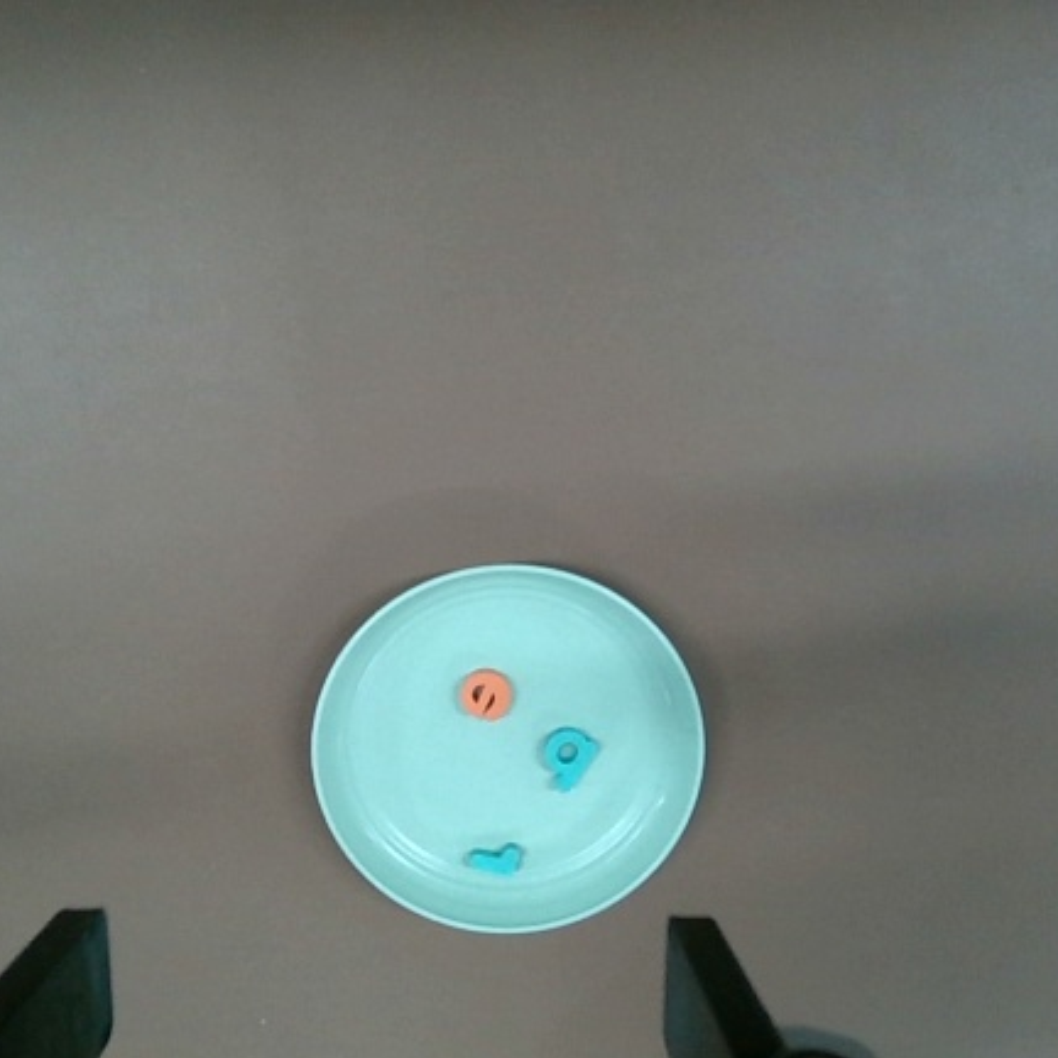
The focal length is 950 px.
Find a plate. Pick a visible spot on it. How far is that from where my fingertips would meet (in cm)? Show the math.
Where the fingertips would meet: pixel (397, 936), depth ~ 16.4 cm
Plate: pixel (510, 721), depth ~ 49.7 cm
Ahead = object depth - fingertip depth = 49.7 - 16.4 = 33.3 cm
Right of the fingertips ~ 3.7 cm
Down from the fingertips ~ 0.8 cm
Distance = sqrt(ahead**2 + right**2 + down**2) = sqrt(33.3**2 + 3.7**2 + 0.8**2) = 33.5 cm
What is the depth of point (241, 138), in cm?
44.2
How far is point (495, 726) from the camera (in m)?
0.498
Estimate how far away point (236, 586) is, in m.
0.487
